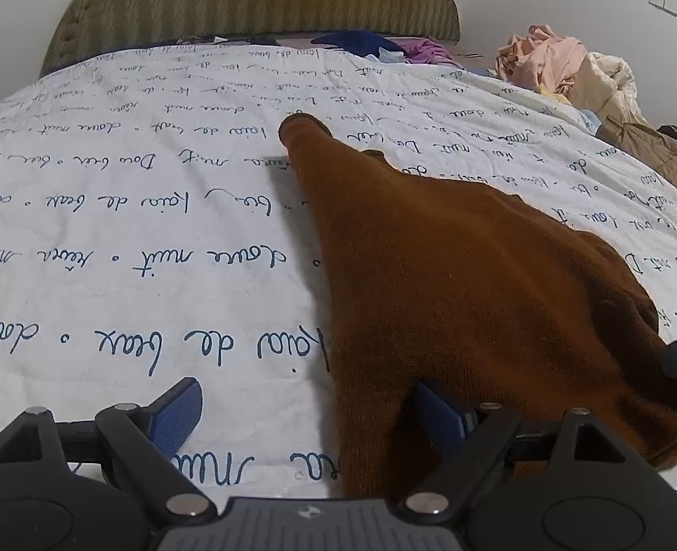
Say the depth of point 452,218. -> Roughly 20.9cm.
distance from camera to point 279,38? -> Roughly 123.9cm.
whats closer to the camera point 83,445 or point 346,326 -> Point 83,445.
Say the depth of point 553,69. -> Roughly 92.3cm.
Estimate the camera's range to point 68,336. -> Roughly 16.9cm.
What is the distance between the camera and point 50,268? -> Roughly 20.2cm.
